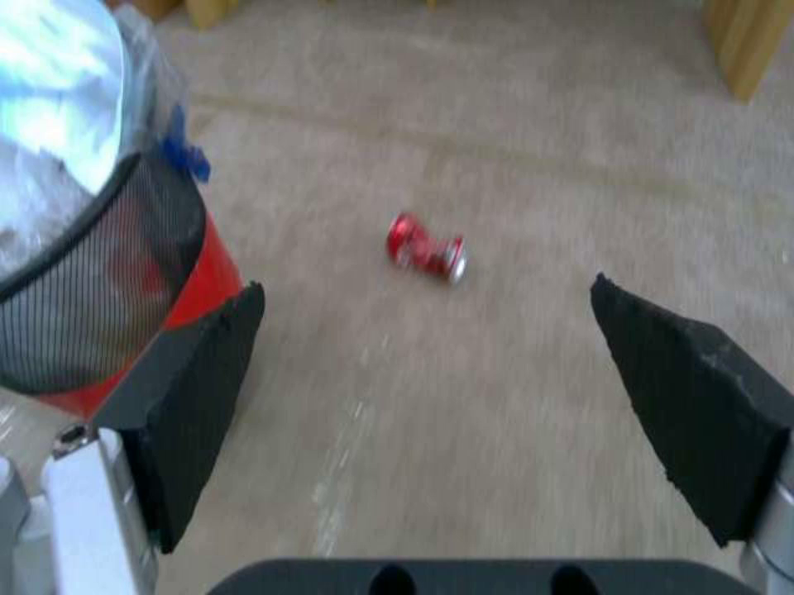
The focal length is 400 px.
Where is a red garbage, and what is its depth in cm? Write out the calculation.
Pixel: (425, 247)
Edge pixels: (388, 233), (466, 261)
Apparent size = sqrt((466 - 388)^2 + (261 - 233)^2) = 83 px
Physical size: about 12.1 cm
Distance = focal length * physical size / apparent size = 400 * 12.1 / 83 = 58.3 cm
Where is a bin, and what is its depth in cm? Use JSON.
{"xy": [108, 273], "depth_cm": 27.1}
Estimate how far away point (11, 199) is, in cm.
24.8
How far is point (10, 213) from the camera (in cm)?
24.6
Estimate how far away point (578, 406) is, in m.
0.498
